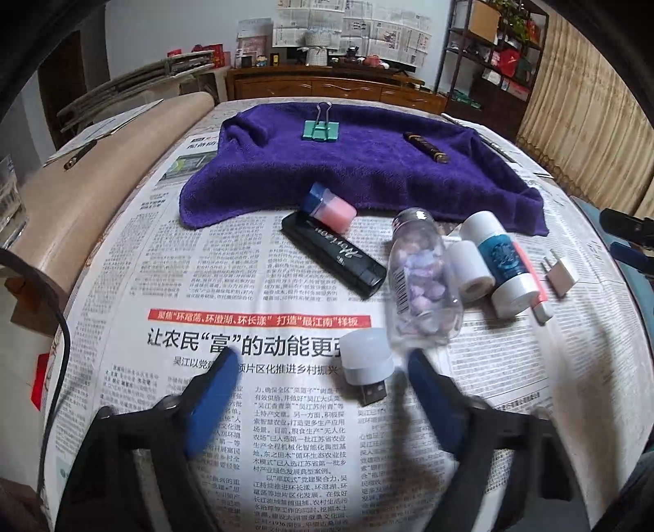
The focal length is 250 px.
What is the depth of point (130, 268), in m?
0.149
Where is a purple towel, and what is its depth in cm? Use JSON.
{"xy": [368, 164], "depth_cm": 17.2}
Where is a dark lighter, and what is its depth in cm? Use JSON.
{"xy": [425, 146], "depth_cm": 27.3}
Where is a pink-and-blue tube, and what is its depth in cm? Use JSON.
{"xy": [329, 207], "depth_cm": 15.6}
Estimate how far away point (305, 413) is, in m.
0.107
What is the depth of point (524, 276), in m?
0.122
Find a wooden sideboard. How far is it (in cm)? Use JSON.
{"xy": [327, 88], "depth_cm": 154.2}
